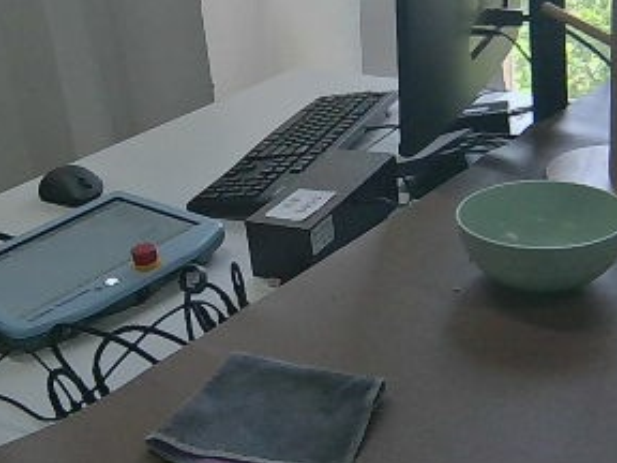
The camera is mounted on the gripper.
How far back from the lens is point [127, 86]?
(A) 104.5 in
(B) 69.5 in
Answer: (A) 104.5 in
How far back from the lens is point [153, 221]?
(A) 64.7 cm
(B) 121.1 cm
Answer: (B) 121.1 cm
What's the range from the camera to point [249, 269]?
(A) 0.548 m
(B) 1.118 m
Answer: (B) 1.118 m
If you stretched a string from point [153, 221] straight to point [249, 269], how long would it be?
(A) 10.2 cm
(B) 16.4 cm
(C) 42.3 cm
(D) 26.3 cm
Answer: (B) 16.4 cm
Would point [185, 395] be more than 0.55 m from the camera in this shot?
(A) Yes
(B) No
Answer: (A) Yes
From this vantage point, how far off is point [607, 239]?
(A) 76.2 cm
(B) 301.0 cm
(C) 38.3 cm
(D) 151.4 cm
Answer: (A) 76.2 cm
